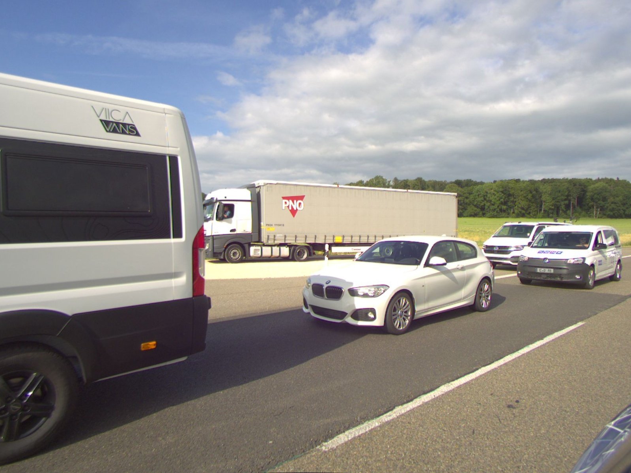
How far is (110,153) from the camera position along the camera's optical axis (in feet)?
9.41

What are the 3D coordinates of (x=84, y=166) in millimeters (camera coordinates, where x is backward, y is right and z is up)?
(-2782, -1674, 490)

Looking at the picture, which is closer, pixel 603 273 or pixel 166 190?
pixel 166 190

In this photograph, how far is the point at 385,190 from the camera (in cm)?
2335

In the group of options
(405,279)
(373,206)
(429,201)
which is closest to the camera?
(405,279)

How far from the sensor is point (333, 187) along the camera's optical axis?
21.8m

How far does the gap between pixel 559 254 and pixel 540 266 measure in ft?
1.85

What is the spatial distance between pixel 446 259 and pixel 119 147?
5.49 metres

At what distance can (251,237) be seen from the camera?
19.6 meters

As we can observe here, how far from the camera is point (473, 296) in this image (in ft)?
23.8

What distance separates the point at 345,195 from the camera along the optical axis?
22082 millimetres

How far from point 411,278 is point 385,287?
573 millimetres

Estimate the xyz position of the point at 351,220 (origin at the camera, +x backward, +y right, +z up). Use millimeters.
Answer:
(-22285, 2051, 897)

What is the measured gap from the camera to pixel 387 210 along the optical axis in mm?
23403

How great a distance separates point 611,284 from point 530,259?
255 cm

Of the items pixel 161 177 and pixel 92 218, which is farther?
pixel 161 177

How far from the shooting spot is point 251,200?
1966cm

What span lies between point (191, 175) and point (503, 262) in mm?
15826

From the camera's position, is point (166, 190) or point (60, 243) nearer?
point (60, 243)

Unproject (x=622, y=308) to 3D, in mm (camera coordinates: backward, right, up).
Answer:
(-7874, 6022, -1364)

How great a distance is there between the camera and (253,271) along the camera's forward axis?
1513cm

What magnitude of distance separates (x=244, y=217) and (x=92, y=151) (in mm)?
16797

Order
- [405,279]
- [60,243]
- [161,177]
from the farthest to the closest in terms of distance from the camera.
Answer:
[405,279], [161,177], [60,243]
